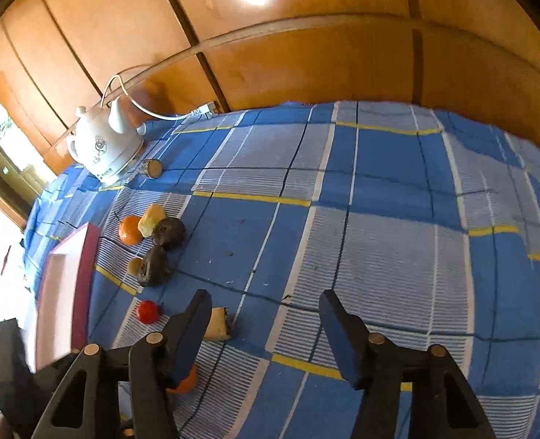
[INFO] real distance the spot at (325, 204) to the spot at (431, 91): 0.307 m
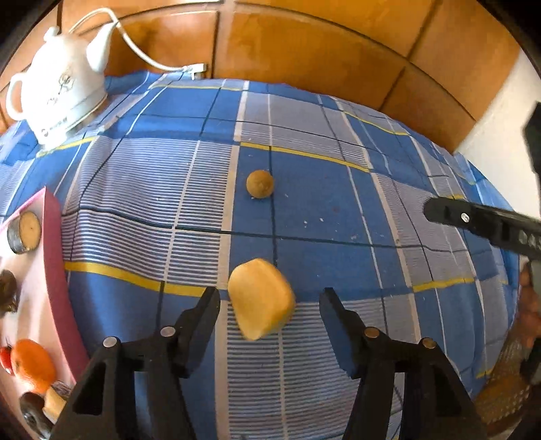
[INFO] real distance the spot at (230, 128) to the spot at (314, 385): 0.261 m
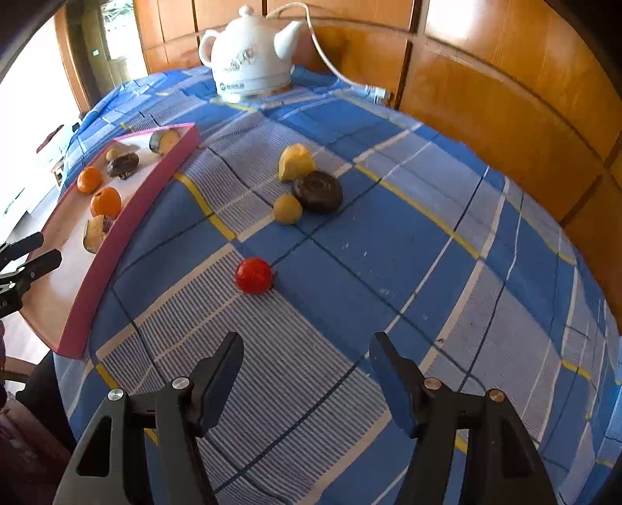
[INFO] real distance the spot at (288, 471) to the spot at (164, 377): 0.103 m
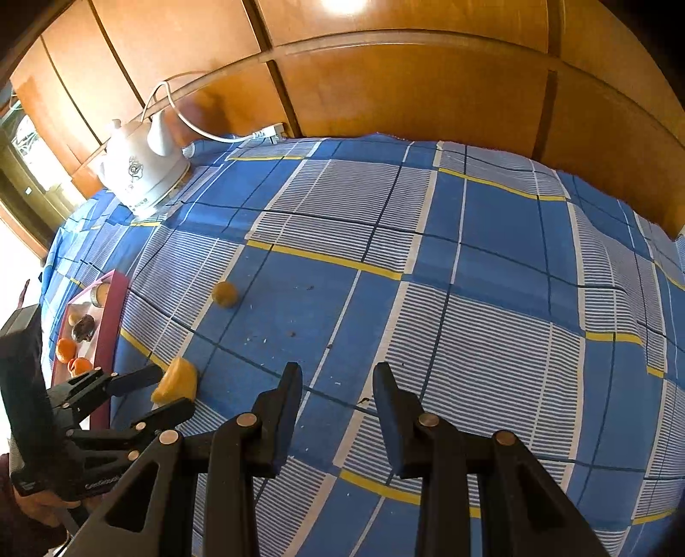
[INFO] real distance the spot at (557, 328) to the spot at (137, 143): 0.584 m
